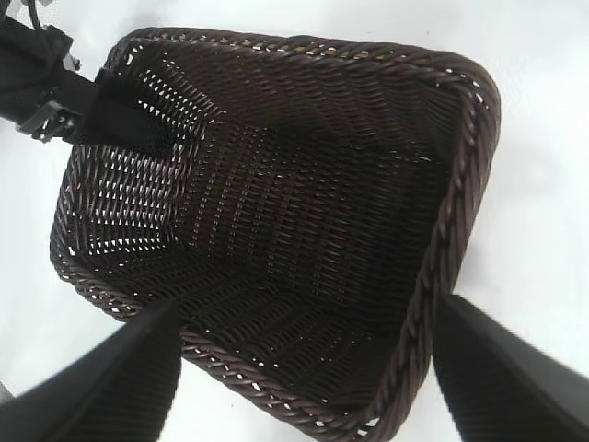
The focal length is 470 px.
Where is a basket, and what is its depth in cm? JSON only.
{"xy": [304, 218], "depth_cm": 36.7}
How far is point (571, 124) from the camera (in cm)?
30.9
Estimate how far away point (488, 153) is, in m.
0.21
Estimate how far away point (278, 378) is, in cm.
23.9
